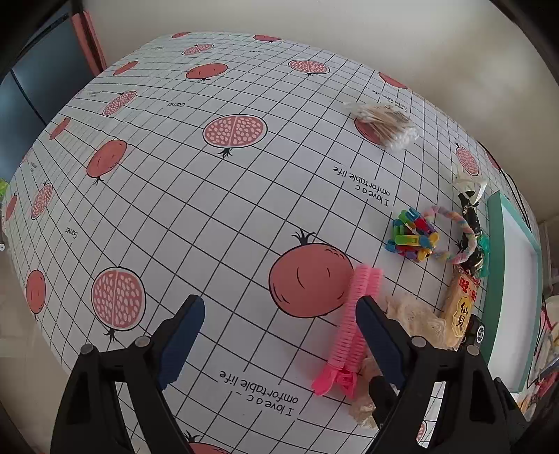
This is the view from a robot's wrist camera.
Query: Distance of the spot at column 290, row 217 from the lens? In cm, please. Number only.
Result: 18.8
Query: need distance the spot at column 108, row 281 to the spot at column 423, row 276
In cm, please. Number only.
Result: 31.2
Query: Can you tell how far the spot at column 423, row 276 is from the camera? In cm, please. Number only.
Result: 17.7
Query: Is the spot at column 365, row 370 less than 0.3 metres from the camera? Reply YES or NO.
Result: YES
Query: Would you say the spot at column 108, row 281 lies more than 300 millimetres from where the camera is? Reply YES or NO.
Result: NO
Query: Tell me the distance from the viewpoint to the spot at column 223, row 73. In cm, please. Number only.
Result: 26.6
